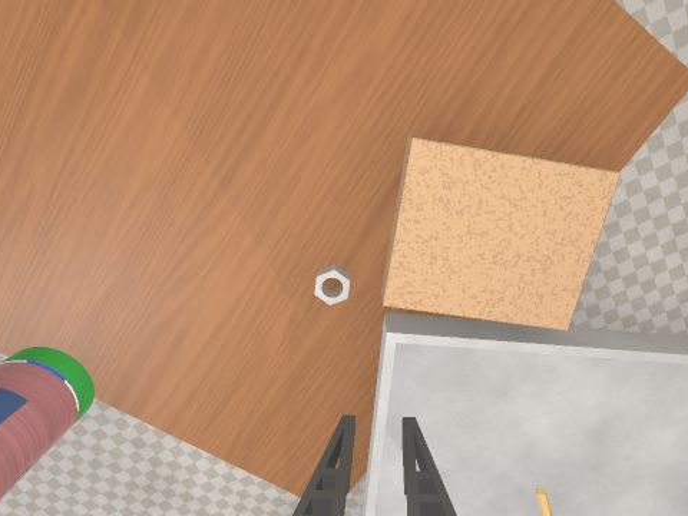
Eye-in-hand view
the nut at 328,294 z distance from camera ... 25 cm.
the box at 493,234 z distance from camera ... 21 cm.
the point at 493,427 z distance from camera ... 27 cm.
